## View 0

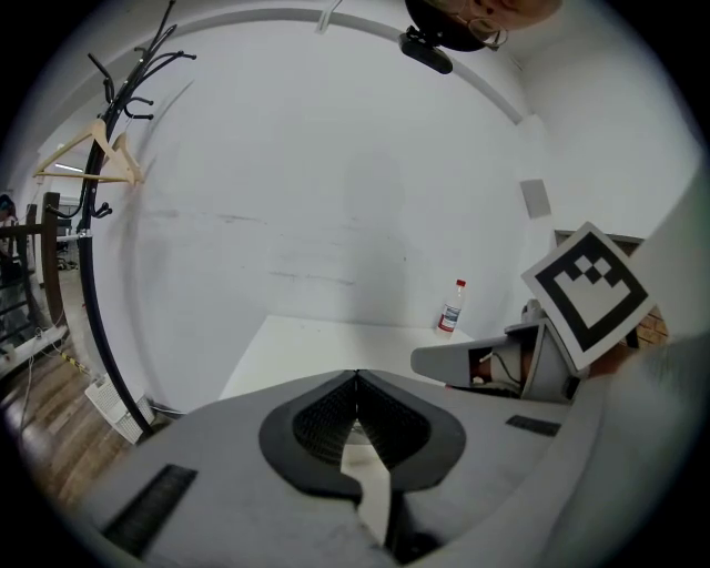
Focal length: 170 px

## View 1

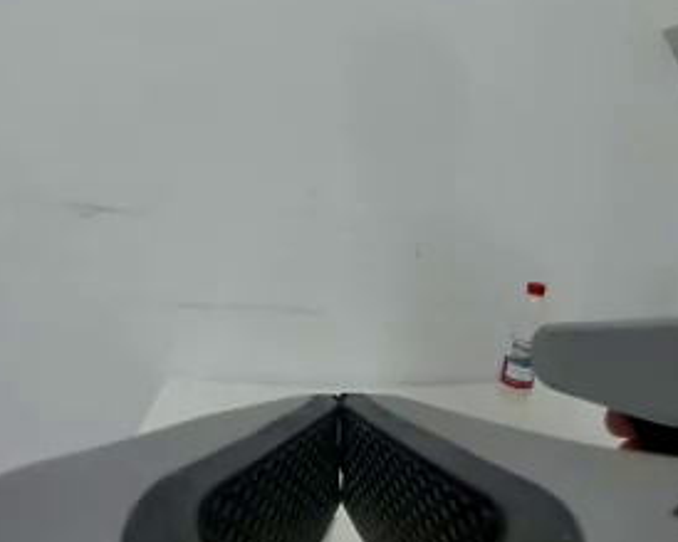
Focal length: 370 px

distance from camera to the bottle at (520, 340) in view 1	64.9 cm.
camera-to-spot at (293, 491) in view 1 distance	9.0 cm.
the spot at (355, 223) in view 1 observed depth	66.1 cm.
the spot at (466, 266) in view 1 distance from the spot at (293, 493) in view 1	67.4 cm.
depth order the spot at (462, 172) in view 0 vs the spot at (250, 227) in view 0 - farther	The spot at (462, 172) in view 0.
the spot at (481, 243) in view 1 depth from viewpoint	70.5 cm.
